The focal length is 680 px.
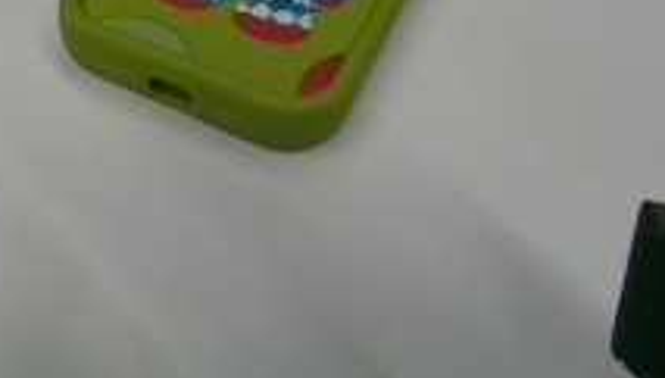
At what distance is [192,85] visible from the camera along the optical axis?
0.149 m

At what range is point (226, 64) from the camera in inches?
6.01

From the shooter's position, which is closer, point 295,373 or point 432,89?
point 295,373

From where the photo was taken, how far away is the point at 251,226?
5.62 inches

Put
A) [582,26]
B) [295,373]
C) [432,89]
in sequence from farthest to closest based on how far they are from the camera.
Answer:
[582,26], [432,89], [295,373]

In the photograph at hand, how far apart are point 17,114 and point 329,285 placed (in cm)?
8.2

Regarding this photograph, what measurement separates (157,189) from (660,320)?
9.5 centimetres

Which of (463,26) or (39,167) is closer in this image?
(39,167)

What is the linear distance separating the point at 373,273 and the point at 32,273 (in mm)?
69

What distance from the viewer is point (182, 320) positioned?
0.129 meters

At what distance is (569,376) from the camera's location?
0.137 metres

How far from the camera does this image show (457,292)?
0.143m

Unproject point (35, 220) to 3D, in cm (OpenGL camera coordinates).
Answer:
(-6.2, -0.7, -13.5)

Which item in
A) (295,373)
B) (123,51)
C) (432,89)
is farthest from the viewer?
(432,89)

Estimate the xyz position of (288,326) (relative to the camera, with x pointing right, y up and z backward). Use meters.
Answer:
(-0.009, -0.026, -0.132)

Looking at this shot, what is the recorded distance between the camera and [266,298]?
0.135 m

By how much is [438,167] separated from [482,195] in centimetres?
1.1

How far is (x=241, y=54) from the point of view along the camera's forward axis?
15.5cm

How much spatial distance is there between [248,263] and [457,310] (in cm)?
4.2

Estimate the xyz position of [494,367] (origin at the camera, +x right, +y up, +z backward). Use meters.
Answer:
(0.029, -0.033, -0.135)

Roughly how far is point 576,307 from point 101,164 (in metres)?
0.103

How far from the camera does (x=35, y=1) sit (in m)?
0.168

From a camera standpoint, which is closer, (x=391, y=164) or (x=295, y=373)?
(x=295, y=373)
